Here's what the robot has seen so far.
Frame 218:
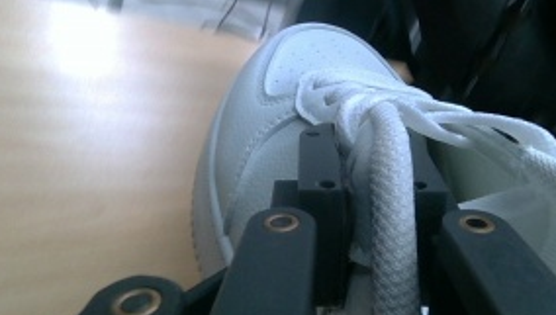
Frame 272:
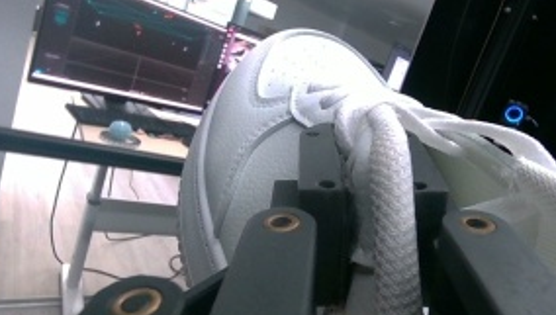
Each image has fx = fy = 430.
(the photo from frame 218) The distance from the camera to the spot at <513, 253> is 2.6 inches.
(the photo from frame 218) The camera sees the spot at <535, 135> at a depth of 4.4 inches.
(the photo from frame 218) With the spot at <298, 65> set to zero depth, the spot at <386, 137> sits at -3.6 inches.
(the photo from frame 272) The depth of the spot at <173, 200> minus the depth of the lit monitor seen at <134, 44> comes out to 16.1 inches.
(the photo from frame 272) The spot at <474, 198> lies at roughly 4.8 inches from the camera.
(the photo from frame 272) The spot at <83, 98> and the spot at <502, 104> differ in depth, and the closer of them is the spot at <502, 104>.
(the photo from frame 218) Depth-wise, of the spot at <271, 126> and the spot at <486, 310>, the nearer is the spot at <486, 310>.
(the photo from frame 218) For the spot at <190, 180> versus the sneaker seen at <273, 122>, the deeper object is the spot at <190, 180>.
